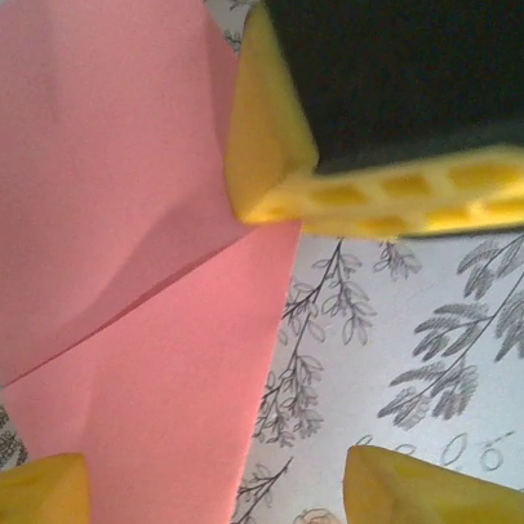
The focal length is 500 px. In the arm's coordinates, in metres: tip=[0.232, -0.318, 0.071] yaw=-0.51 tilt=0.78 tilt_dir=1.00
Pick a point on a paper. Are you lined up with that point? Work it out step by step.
Paper: pixel (61, 132)
Going straight down, the gripper lands at: (209, 472)
Error right in the image ≈ -0.040 m
Error up in the image ≈ 0.085 m
Image right, in the arm's axes = (cos(yaw), sin(yaw)) = (cos(-0.51), sin(-0.51)) = (0.873, -0.488)
Image up, in the arm's axes = (-sin(yaw), cos(yaw)) = (0.488, 0.873)
Move = error right × image right + error up × image up = -0.040 × (0.873, -0.488) + 0.085 × (0.488, 0.873) = (0.007, 0.094) m
Target = tip + move = (0.232, -0.318) + (0.007, 0.094) = (0.239, -0.224) m
Length of the move = √(0.007² + 0.094²) = 0.094 m
Lined up (within 0.02 m)? 0.094 ≥ 0.02, so no
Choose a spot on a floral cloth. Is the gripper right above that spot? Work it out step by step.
Floral cloth: pixel (462, 354)
Going straight down, the gripper lands at: (209, 472)
Error right in the image ≈ 0.080 m
Error up in the image ≈ 0.033 m
Image right, in the arm's axes = (cos(yaw), sin(yaw)) = (cos(-0.51), sin(-0.51)) = (0.873, -0.488)
Image up, in the arm's axes = (-sin(yaw), cos(yaw)) = (0.488, 0.873)
Move = error right × image right + error up × image up = 0.080 × (0.873, -0.488) + 0.033 × (0.488, 0.873) = (0.086, -0.010) m
Target = tip + move = (0.232, -0.318) + (0.086, -0.010) = (0.318, -0.328) m
Length of the move = √(0.086² + (-0.010)²) = 0.087 m
Lined up (within 0.02 m)? 0.087 ≥ 0.02, so no
